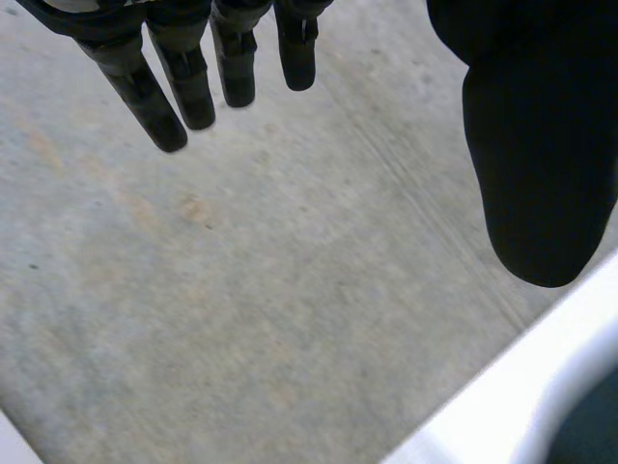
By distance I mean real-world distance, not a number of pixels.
Query: what is distance between the spot at pixel (568,308) and the spot at pixel (156,421)
A rough figure will do. Say it as you would aloud.
Result: fifty-four centimetres
Query: Under 30 centimetres from the camera, the spot at pixel (114,250)?
Result: no
Query: At what distance from the camera does the spot at pixel (156,421) appear? A rough figure will do. Say it as you would aloud.
Result: forty-six centimetres
Query: dist the spot at pixel (277,440) to the spot at pixel (418,303)? A rough figure will do. Say it as you would aloud.
Result: twenty-five centimetres
Query: Would the spot at pixel (523,303) be farther from the viewpoint than the spot at pixel (545,386)?
Result: yes
Query: If you measured straight from the spot at pixel (114,250) to the spot at pixel (545,386) with a ruler, what would you get? A rough figure will do. Say it as you would aloud.
Result: fifty-four centimetres
Query: Give the depth of the spot at pixel (568,308) relative to the camera. A rough figure will do. Say it as you would aloud.
Result: forty-nine centimetres
Query: Guess how far the spot at pixel (418,303) is from the lens. A rough figure will do. Say it as you would aloud.
Result: fifty centimetres
